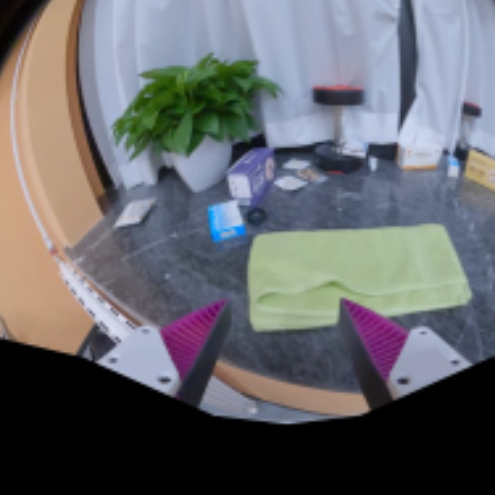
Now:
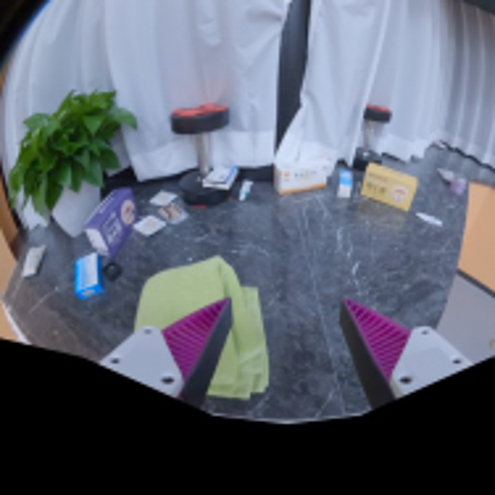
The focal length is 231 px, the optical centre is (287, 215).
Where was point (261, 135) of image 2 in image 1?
[388, 116]
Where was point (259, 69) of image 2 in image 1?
[385, 60]
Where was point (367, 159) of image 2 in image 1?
[465, 149]
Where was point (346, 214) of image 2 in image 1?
[456, 189]
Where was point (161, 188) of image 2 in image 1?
[293, 156]
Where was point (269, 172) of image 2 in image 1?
[393, 150]
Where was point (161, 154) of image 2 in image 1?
[296, 125]
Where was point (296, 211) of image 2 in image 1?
[419, 183]
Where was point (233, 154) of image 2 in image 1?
[362, 131]
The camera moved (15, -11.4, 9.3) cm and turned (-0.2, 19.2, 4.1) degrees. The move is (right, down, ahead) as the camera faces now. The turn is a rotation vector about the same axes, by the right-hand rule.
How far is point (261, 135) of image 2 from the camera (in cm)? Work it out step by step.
Same point in image 1: (388, 116)
Lens distortion: too large to triangulate
Depth by eye ≈ 65.0 cm
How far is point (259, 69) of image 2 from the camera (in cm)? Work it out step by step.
Same point in image 1: (385, 60)
Lens distortion: too large to triangulate
Depth by eye ≈ 52.2 cm
